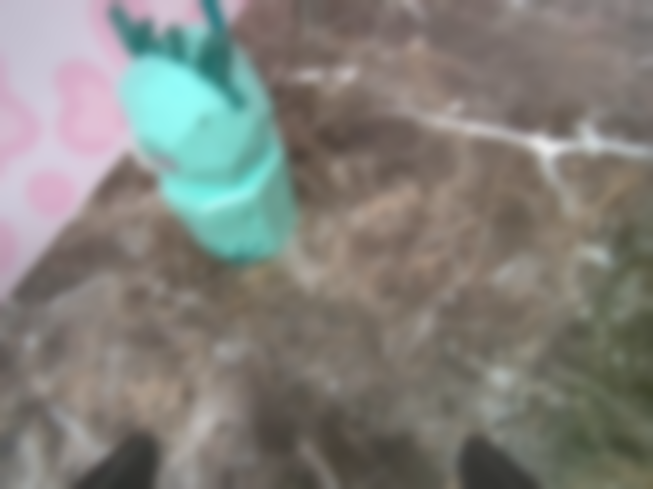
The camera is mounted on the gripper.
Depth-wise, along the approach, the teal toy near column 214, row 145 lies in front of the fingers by six centimetres.
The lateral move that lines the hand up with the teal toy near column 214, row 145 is three centimetres to the left.
